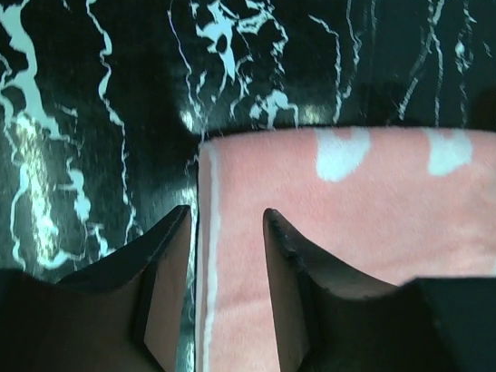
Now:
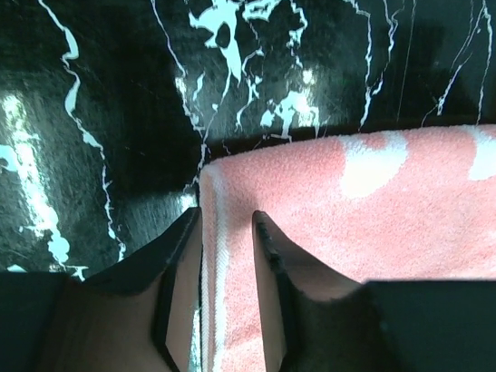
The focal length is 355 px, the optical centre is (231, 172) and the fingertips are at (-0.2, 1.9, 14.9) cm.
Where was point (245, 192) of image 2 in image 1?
[234, 166]
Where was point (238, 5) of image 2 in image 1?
[233, 22]
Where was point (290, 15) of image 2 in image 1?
[274, 31]
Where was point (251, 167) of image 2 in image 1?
[240, 146]
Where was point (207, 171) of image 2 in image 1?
[205, 147]
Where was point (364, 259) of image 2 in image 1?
[339, 241]
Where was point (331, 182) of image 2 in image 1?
[307, 165]
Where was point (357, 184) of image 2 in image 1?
[330, 169]
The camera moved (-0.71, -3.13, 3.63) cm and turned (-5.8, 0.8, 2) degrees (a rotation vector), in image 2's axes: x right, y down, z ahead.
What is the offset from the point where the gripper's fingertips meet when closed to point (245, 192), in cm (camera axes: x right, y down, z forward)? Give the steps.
In image 1: (234, 166)
Lens distortion: small
With the camera's turn undone = (234, 166) rotated by (5.8, -0.8, -2) degrees = (228, 130)
Shift in y = 130 - 192 = -62 px
Pixels from centre = 130 - 172 = -42 px
Depth = (focal length * move down - pixels from centre * move ahead) / shift = (355 * (-3.13) - (-42) * 3.63) / (-62) = (-1111.15 - (-152.46)) / (-62) = -958.69 / (-62) = 15.5 cm
Right of the camera = (x - centre x) * depth / focal length = (245 - 231) * 15.5 / 355 = 0.6 cm
Down from the camera = (y - centre y) * depth / focal length = (192 - 172) * 15.5 / 355 = 0.9 cm
Offset = (right, down, depth) - fingertips = (0.6, 0.9, 15.5) - (-0.2, 1.9, 14.9) = (0.8, -1.0, 0.6) cm
Is that point where the fingertips would close? maybe
